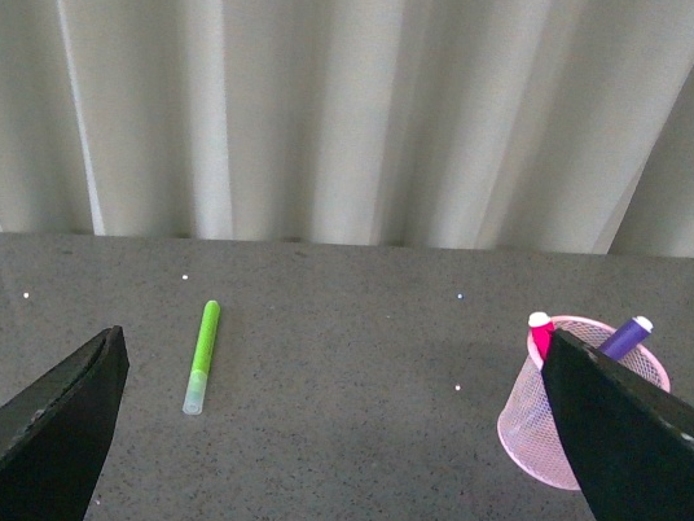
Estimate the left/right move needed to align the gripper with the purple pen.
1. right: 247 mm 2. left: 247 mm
1
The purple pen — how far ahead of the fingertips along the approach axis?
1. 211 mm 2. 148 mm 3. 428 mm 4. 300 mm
1
